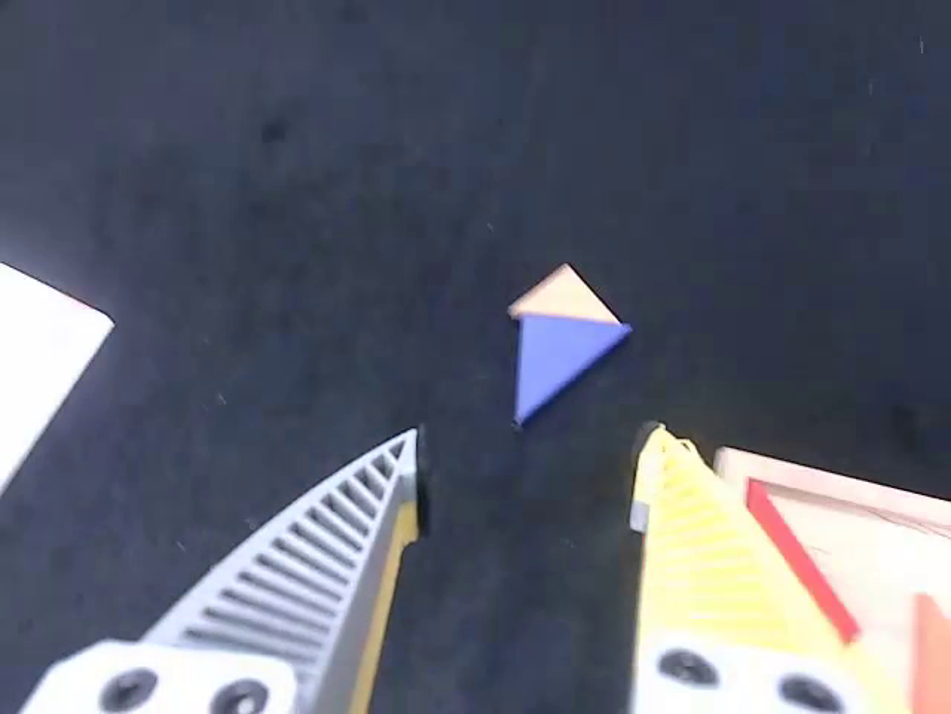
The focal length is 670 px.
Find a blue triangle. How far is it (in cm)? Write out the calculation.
Location: (559, 357)
Edges: (524, 315), (575, 377)
Size in pixels = √((575 − 524)² + (377 − 315)²) = 80 px
Physical size ≈ 3.5 cm
Distance = focal length × physical size ÷ size in pixels = 670 × 3.5 ÷ 80 = 29.3 cm
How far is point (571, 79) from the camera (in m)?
0.345
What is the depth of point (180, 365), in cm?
29.2
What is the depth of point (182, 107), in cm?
33.0
